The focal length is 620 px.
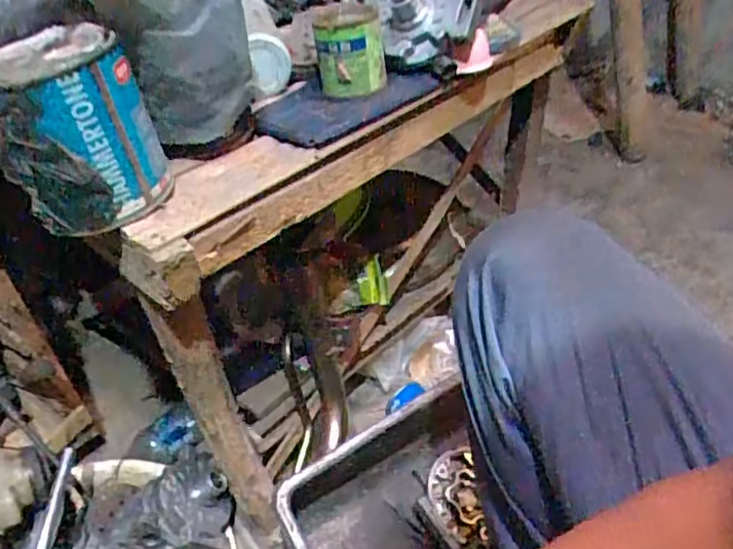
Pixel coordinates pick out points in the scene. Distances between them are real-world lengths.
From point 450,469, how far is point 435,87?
0.443 metres

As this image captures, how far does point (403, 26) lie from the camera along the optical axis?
0.617 metres

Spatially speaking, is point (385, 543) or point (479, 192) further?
point (479, 192)

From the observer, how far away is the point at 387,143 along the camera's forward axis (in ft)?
2.007

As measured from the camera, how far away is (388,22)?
24.41 inches

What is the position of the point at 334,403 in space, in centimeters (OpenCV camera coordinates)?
(-4.4, 17.5, 84.2)

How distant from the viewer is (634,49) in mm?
1400

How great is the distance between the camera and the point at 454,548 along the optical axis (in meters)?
0.707

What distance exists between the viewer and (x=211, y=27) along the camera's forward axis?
485 mm

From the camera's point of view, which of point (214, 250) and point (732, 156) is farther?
point (732, 156)

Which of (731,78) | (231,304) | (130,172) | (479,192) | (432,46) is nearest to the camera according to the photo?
(130,172)

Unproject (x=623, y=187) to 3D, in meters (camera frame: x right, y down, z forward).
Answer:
(0.534, -0.181, 1.324)

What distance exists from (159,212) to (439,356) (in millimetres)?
583

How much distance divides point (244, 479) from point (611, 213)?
910mm

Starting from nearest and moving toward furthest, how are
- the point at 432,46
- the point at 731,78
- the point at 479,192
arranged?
the point at 432,46, the point at 479,192, the point at 731,78

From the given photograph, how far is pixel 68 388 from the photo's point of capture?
822 mm

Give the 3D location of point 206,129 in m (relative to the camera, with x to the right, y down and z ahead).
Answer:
(-0.140, -0.126, 0.544)

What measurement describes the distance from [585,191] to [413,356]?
58.1 cm

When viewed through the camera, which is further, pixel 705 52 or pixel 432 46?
pixel 705 52

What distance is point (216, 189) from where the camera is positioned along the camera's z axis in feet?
1.712

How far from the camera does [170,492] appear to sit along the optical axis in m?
0.718

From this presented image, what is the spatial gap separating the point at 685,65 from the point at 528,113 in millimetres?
773

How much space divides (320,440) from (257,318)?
7.28 inches
